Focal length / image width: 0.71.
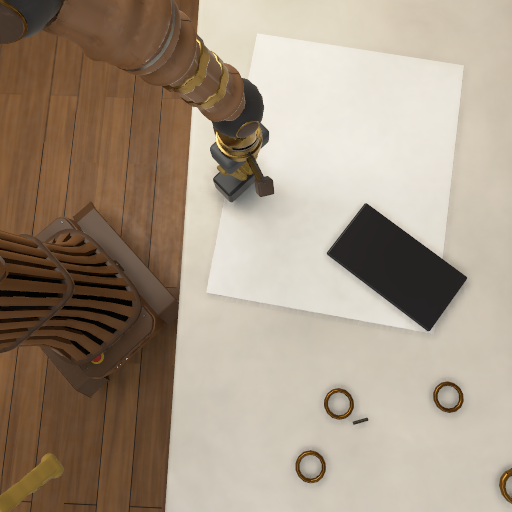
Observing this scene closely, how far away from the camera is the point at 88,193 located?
1512 millimetres

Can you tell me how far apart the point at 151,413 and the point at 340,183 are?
1134mm

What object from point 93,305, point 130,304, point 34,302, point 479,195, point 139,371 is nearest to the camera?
point 479,195

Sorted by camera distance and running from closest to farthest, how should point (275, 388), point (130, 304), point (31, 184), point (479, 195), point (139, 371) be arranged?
point (275, 388) < point (479, 195) < point (130, 304) < point (139, 371) < point (31, 184)

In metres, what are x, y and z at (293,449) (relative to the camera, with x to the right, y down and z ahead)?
(0.068, 0.352, 0.670)

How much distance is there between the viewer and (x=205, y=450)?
0.672 metres

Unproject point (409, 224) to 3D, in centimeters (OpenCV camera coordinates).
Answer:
(30.1, -6.2, 72.3)

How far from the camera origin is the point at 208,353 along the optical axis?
696mm

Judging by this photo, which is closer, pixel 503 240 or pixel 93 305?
pixel 503 240

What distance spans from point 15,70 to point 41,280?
49.25 inches

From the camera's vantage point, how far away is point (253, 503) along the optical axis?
65.8 centimetres

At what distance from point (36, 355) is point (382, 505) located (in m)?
1.319

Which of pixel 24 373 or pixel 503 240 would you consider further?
pixel 24 373

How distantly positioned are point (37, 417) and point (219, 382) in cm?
109.7

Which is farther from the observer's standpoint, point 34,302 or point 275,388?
point 34,302

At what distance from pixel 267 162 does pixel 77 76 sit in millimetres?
1294

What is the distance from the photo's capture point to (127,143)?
60.65 inches

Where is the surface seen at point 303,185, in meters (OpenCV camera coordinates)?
(0.095, -0.141, 0.736)

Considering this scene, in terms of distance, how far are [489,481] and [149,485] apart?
3.778 feet

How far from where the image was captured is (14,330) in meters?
0.858

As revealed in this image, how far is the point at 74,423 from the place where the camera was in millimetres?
1386

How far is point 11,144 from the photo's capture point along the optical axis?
154.5 centimetres

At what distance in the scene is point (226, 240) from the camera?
0.722 metres
